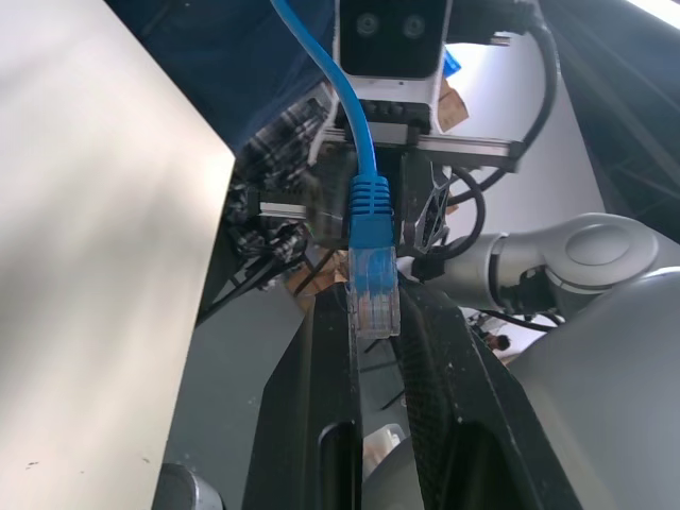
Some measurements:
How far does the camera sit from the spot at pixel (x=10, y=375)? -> 213 mm
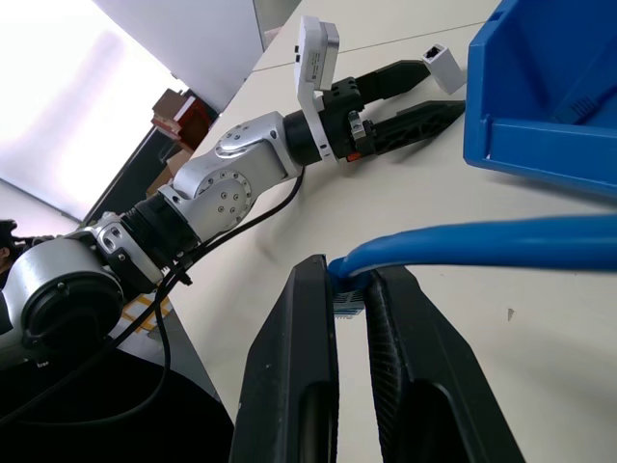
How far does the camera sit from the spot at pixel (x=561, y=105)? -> 227 mm
